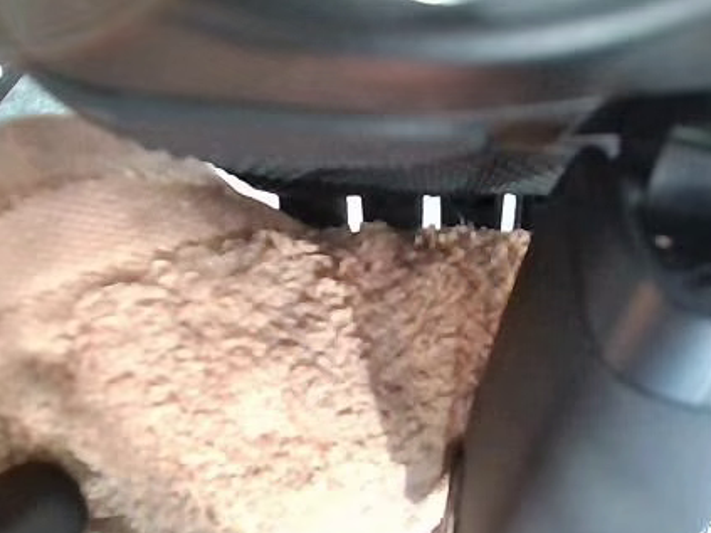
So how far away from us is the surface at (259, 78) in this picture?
0.067 m
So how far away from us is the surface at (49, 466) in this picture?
0.101 m
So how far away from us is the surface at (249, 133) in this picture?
0.075 m
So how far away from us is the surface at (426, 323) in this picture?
0.096 m
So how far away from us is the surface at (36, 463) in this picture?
0.101 m
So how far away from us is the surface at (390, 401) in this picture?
0.100 m
